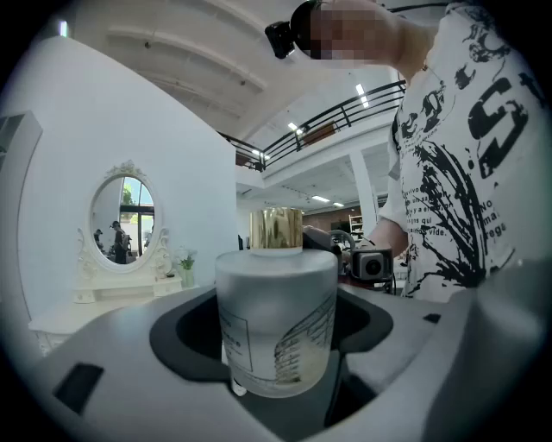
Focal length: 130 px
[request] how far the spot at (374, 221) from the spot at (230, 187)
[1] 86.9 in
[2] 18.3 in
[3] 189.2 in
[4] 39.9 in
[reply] 1
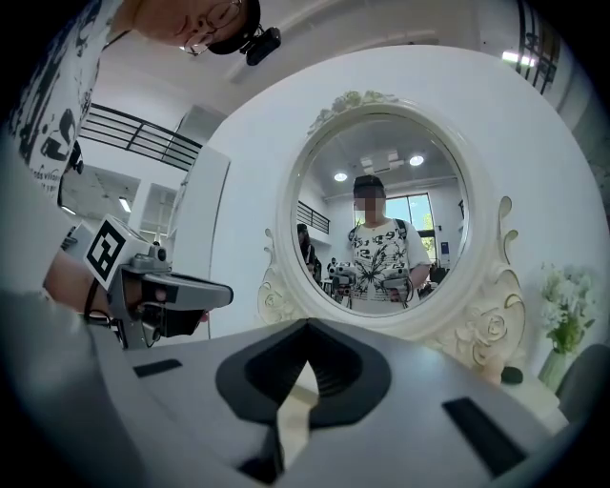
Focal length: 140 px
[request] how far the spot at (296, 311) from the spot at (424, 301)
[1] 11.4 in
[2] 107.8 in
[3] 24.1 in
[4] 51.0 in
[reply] 1
